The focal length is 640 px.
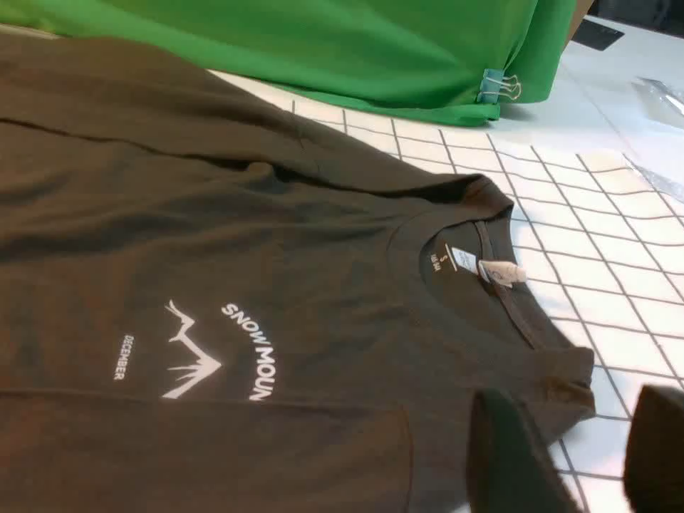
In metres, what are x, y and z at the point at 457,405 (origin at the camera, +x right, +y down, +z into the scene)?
(0.060, 0.077, 0.333)

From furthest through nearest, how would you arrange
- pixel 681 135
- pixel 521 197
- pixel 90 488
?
pixel 681 135 > pixel 521 197 > pixel 90 488

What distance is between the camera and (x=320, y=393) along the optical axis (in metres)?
0.318

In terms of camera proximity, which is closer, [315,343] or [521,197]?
[315,343]

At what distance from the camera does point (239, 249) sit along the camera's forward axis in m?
0.403

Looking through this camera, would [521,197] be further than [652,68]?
No

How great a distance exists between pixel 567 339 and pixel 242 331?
0.201m

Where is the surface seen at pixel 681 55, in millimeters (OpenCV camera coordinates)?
(614, -363, 1181)

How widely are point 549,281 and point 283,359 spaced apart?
0.713ft

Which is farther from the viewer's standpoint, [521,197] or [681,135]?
[681,135]

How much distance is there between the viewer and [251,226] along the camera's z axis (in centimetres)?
42.4

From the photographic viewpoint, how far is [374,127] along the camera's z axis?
2.004 ft

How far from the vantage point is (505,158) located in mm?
617

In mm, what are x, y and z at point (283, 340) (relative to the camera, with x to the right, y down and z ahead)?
(-31, 45, 343)

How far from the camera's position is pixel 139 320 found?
33.1 centimetres

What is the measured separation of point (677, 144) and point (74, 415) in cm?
72.5

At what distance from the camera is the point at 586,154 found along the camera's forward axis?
67.3 centimetres

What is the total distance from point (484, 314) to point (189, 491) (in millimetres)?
219

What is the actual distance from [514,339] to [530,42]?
14.88 inches

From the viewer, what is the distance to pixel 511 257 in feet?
1.533

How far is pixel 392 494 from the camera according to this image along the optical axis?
27.8cm

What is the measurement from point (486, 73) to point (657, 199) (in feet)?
0.661

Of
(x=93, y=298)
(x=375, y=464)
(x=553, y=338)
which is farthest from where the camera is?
(x=553, y=338)
